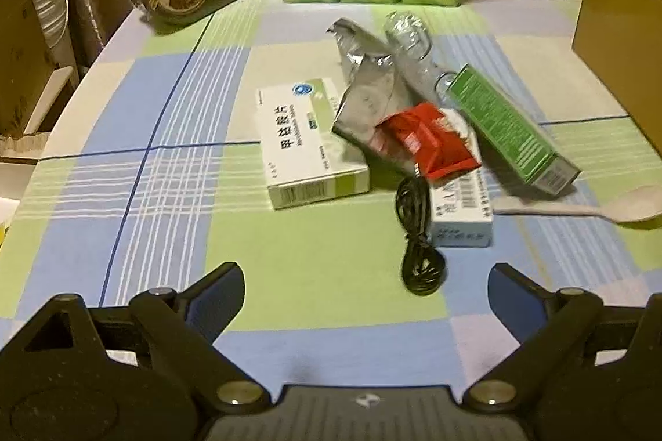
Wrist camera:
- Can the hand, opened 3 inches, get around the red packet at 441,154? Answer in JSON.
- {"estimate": true}
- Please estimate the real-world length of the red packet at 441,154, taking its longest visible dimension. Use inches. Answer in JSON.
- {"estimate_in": 2.2}
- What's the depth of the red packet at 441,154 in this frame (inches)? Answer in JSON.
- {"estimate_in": 11.2}
